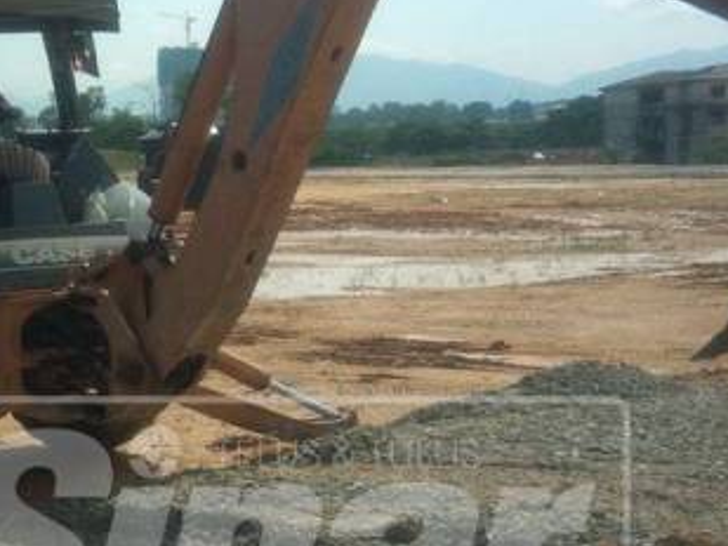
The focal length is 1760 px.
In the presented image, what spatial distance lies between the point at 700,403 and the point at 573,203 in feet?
80.7

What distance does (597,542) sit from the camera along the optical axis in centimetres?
638

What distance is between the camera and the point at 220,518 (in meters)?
6.85

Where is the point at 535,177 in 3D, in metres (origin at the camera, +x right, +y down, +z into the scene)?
(4.54, -2.52, 46.53)

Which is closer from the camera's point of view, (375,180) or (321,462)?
(321,462)

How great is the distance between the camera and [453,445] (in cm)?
798

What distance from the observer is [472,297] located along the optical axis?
1777 cm

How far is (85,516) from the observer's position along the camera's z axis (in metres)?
7.05

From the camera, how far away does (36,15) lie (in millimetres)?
7873

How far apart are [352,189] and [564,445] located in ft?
104

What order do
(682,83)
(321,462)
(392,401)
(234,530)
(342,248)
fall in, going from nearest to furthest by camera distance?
(234,530)
(321,462)
(392,401)
(342,248)
(682,83)

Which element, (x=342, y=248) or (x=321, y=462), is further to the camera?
(x=342, y=248)

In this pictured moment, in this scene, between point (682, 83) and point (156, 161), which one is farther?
point (682, 83)

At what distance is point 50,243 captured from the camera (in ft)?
24.4

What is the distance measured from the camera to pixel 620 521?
6598 millimetres

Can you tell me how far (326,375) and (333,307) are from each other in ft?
14.1

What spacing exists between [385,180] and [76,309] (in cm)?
3826

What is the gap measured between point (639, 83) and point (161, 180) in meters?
72.5

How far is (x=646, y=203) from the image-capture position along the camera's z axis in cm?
3324

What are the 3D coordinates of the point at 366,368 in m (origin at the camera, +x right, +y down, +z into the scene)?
(0.02, 0.71, 13.08)

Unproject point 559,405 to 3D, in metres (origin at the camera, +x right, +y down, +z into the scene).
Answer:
(0.97, 0.66, 8.80)

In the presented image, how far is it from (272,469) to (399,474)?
2.16ft

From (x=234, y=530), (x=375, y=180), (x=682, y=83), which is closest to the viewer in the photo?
(x=234, y=530)
